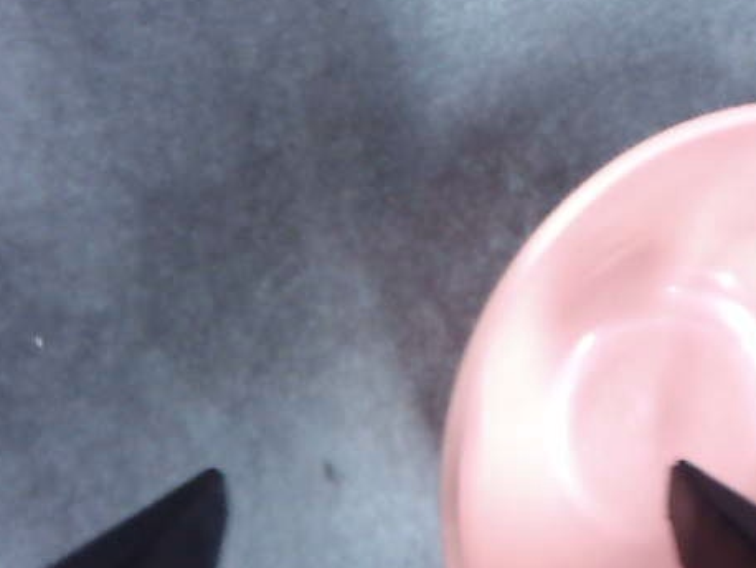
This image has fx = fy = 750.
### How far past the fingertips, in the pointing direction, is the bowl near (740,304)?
5 centimeters

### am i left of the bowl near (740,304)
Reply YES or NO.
YES

